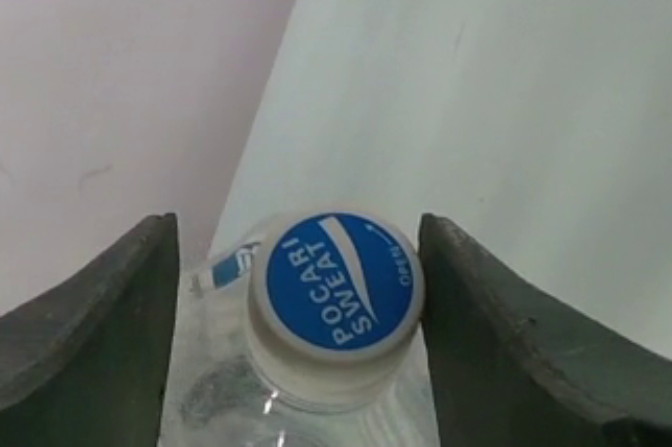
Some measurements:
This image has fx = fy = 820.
Camera-to-cap near (337, 287) range?
137mm
How far left or right should I steer the arm to line up with the cap near (337, 287)?
right 7mm
